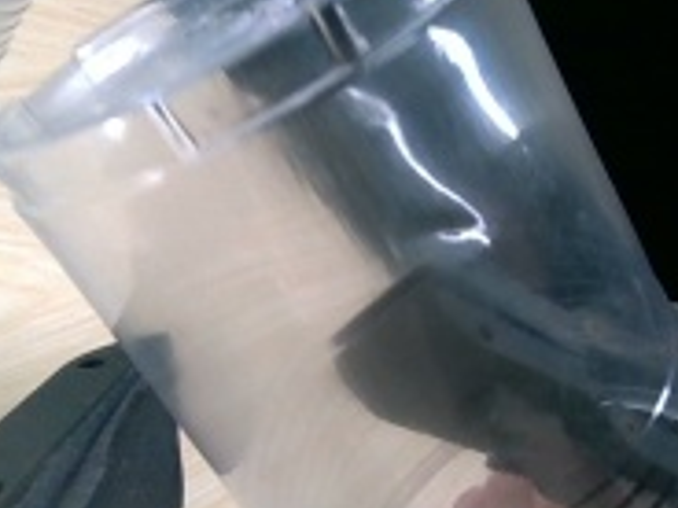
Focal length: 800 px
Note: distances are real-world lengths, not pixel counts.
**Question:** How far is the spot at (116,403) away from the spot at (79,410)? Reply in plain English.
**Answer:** The actual distance between the spot at (116,403) and the spot at (79,410) is close to 0.5 cm.

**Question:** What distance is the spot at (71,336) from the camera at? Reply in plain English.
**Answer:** The z-distance from the camera to the spot at (71,336) is 29.6 cm.

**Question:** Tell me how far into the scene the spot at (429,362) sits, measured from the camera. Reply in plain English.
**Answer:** From the look of it, the spot at (429,362) is 9.4 cm from the camera.

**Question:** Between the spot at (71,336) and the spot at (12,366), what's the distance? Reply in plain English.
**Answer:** As the crow flies, the spot at (71,336) to the spot at (12,366) is 3.1 cm.

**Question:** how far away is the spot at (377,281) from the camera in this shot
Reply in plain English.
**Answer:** From the look of it, the spot at (377,281) is 9.1 cm from the camera.

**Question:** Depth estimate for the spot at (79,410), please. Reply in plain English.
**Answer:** The spot at (79,410) sits 8.0 cm from the camera.

